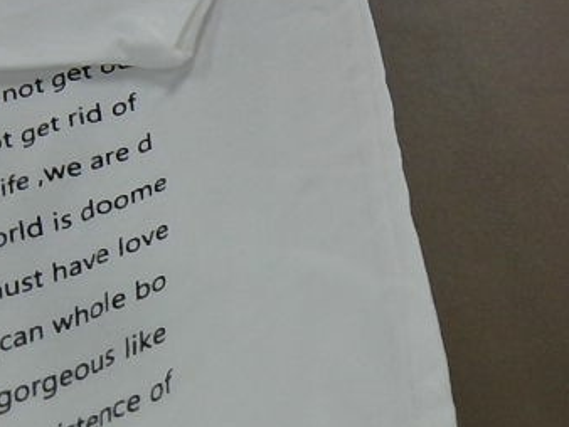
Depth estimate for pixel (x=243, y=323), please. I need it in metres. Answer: 0.262m
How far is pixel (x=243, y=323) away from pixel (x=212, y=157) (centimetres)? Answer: 7.0cm
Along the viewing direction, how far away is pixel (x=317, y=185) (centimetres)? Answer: 28.1cm
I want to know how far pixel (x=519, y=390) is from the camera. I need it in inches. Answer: 10.9in
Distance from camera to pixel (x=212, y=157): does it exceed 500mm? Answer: no
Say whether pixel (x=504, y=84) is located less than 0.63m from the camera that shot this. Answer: yes
